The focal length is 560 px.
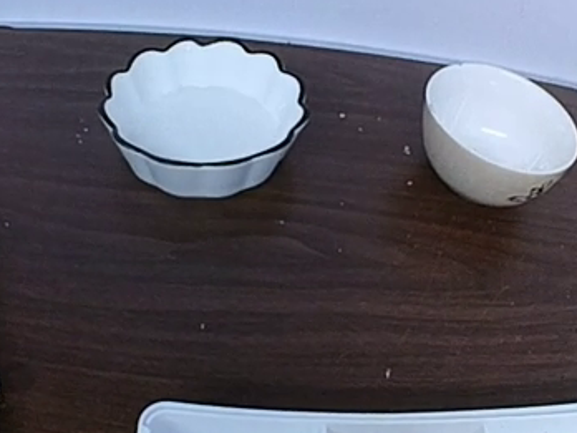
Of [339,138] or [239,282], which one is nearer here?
[239,282]

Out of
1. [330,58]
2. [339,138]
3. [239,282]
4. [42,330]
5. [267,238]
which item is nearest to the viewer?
[42,330]

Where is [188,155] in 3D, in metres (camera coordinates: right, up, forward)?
(-0.070, 0.043, 0.388)

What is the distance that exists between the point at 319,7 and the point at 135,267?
12.49 inches

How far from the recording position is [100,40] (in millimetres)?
481

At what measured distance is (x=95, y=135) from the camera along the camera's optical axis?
0.40 m

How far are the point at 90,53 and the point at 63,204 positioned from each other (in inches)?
7.08

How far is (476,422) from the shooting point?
0.820 ft

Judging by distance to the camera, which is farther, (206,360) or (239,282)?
(239,282)

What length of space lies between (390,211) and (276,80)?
0.13 meters

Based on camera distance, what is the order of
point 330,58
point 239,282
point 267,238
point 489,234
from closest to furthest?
point 239,282, point 267,238, point 489,234, point 330,58

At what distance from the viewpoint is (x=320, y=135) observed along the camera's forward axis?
0.43 metres

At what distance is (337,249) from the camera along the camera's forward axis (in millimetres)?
357

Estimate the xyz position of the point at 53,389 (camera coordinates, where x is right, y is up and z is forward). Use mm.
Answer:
(-124, -92, 272)

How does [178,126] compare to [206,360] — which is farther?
[178,126]

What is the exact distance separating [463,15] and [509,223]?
235mm

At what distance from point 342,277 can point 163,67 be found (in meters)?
0.21

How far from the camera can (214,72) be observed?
1.386ft

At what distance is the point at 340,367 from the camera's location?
30.3 cm

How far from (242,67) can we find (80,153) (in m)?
0.14

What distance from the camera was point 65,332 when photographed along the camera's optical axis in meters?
0.29

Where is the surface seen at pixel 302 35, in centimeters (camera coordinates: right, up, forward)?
(1.5, 17.8, 53.5)

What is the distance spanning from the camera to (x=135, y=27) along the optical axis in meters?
0.51
